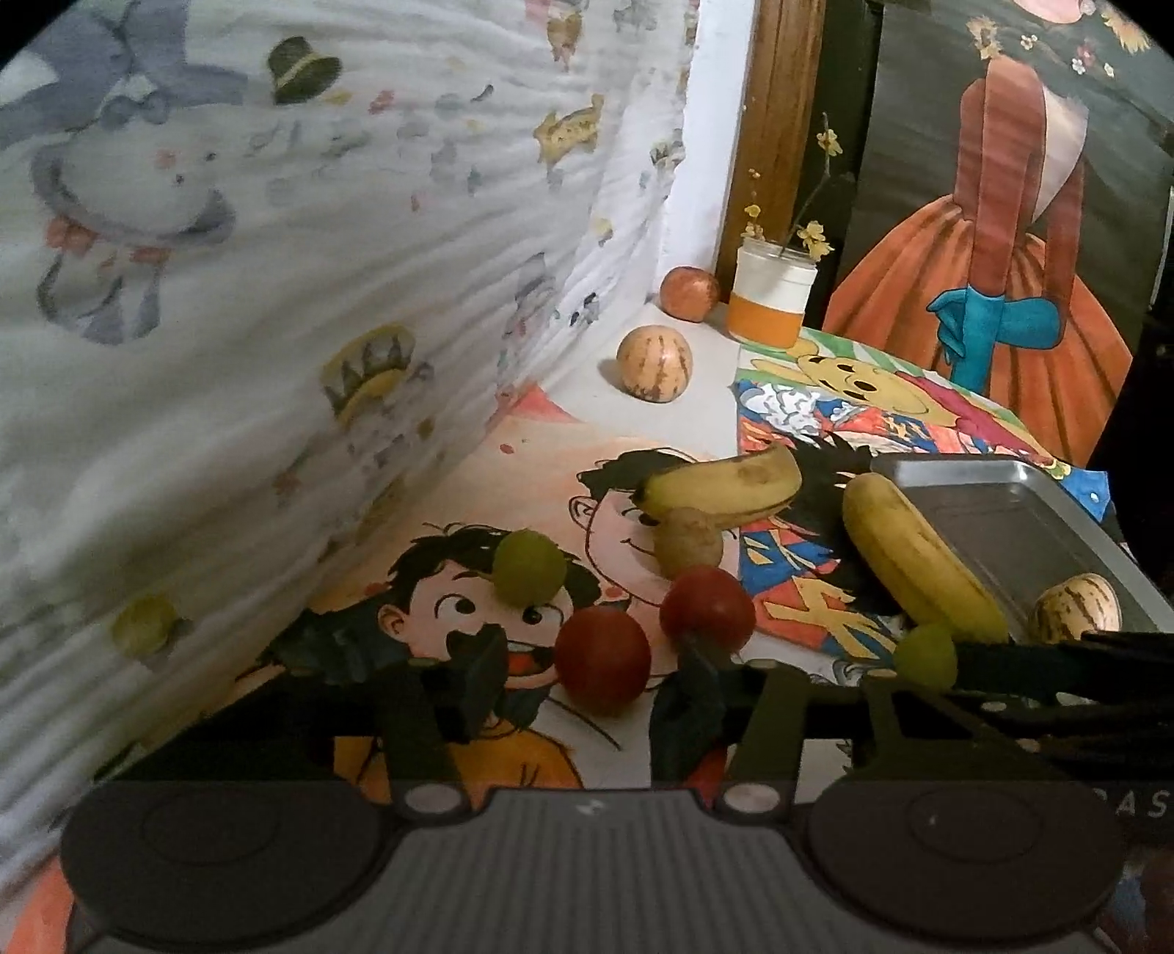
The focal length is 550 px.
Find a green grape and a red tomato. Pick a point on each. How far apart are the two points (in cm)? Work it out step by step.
Green grape: pixel (529, 567), depth ≈ 18.3 cm
Red tomato: pixel (602, 661), depth ≈ 15.1 cm
Gap across the image ≈ 3.4 cm
Depth gap = 18.3 − 15.1 = 3.2 cm
Straight-line distance = √(gap across the image² + depth gap²) = √(3.4² + 3.2²) = 4.7 cm
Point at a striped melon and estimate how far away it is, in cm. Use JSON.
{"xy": [654, 364], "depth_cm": 34.1}
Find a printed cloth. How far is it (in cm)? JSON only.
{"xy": [294, 294], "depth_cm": 9.1}
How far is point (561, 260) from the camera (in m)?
0.228
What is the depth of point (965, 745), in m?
0.061
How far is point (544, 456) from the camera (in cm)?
26.8
